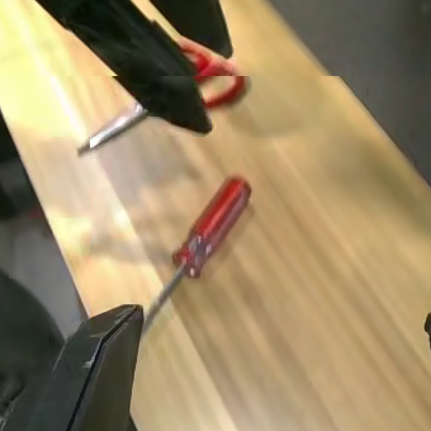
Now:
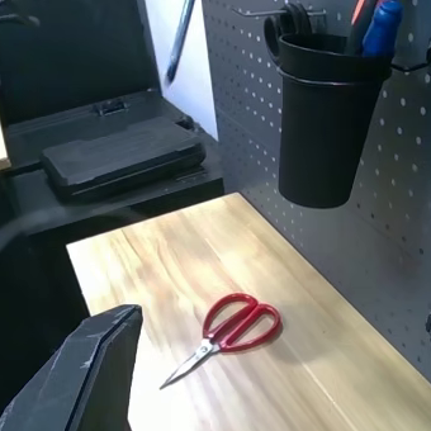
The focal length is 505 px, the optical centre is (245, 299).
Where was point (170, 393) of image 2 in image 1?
[90, 161]
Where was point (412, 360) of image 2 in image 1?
[399, 144]
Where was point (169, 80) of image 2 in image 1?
out of view
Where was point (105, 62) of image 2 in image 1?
out of view
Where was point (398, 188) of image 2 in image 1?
out of view
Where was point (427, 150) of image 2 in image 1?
out of view
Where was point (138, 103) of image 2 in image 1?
out of view
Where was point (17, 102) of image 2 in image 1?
out of view
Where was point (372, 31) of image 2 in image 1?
out of view
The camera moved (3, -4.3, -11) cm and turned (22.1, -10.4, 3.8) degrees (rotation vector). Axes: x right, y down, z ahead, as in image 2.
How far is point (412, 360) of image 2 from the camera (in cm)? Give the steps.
In image 1: (399, 144)
Lens distortion: small
With the camera's turn undone = (399, 144) rotated by (-22.1, 10.4, -3.8) degrees = (492, 327)
Parallax in x = 492 − 412 = 80 px
Pixels from centre = 492 − 245 = 247 px
Depth = (focal length × move right − pixels from centre × move ahead) / parallax = (505 × 3 − 247 × (-11)) / 80 = (1515 − (-2717)) / 80 = 4232 / 80 = 52.9 cm
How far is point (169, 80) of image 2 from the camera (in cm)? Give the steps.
In image 1: out of view, so can't triangulate
Depth ≈ 140.6 cm
